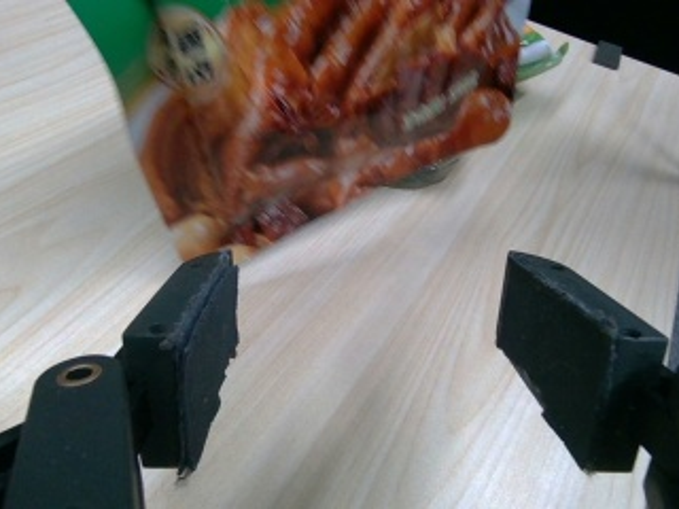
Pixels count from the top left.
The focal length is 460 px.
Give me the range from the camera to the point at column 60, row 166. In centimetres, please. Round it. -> 23 cm
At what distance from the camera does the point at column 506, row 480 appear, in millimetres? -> 160 mm
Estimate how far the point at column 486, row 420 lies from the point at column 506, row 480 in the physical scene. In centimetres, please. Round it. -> 2 cm
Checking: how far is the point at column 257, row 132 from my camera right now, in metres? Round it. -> 0.17 m
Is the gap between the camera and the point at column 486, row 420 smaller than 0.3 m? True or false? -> True
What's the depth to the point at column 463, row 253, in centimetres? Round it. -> 23 cm
